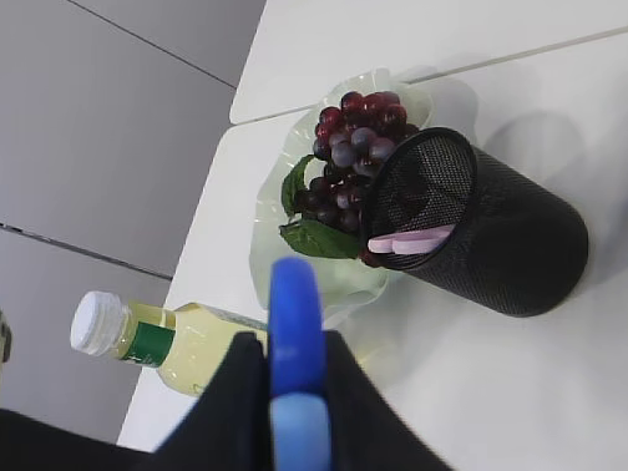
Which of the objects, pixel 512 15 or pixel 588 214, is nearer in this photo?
pixel 588 214

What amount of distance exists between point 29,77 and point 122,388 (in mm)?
570

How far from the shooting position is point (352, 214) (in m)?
0.49

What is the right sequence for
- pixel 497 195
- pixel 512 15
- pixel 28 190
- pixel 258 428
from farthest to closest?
pixel 28 190
pixel 512 15
pixel 497 195
pixel 258 428

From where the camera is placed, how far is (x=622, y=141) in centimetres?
35.8

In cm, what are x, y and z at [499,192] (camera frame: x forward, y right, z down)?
(30.9, 9.2, -2.2)

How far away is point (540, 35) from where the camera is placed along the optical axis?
1.425 feet

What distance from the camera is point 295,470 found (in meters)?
0.08

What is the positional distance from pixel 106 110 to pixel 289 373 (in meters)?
1.07

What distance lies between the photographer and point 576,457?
0.32 m

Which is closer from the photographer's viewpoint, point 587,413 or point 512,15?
point 587,413

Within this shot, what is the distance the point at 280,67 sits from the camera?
0.77 meters

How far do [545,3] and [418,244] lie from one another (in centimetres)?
24.1

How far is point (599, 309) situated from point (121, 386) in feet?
3.18

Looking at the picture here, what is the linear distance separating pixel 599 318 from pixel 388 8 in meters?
0.39

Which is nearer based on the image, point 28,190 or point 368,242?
point 368,242

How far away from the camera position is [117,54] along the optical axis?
1.07 m

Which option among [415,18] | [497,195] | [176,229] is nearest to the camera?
[497,195]

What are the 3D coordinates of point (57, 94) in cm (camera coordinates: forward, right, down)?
(101.5, -43.1, -23.8)

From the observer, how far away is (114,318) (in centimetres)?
38.6

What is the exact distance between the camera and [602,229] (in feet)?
1.15

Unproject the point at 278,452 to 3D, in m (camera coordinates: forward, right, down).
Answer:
(0.084, -0.005, 0.030)

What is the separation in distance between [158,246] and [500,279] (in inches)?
36.07
